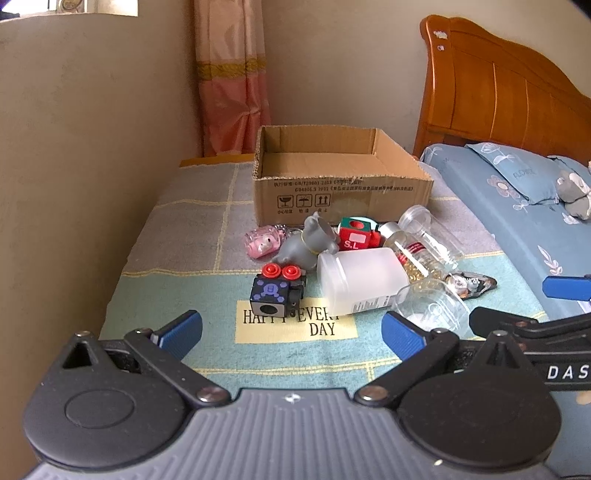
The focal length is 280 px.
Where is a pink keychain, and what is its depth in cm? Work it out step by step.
Position in the image: (263, 240)
Endpoints: (245, 248), (285, 232)
Span in the image = √((285 - 245)² + (248 - 232)²) = 43 px
Actual span ≈ 5.4 cm
Depth = focal length × actual span / span in the image = 280 × 5.4 / 43 = 35.2 cm
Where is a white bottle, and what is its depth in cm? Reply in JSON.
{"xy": [358, 280], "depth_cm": 25.8}
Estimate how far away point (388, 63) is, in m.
0.974
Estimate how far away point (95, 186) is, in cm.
33.5
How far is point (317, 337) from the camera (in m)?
0.257
